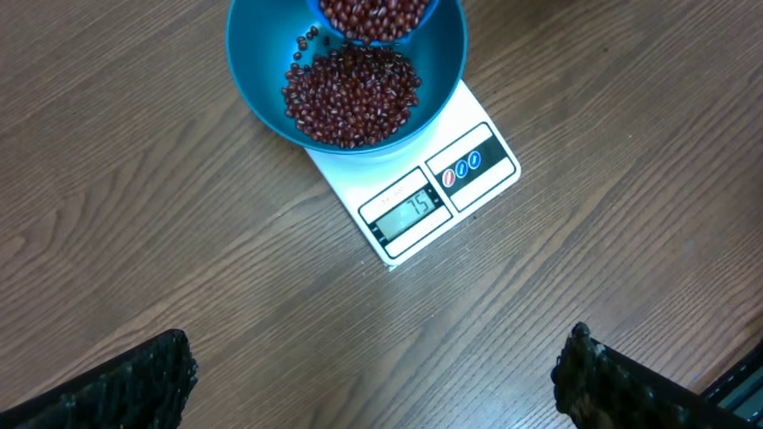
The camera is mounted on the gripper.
the white scale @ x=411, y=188 left/right of gripper	Right
the blue bowl @ x=266, y=23 left/right of gripper	Left
forward gap from the gripper tips along the approach axis to the white scale	9.8 inches
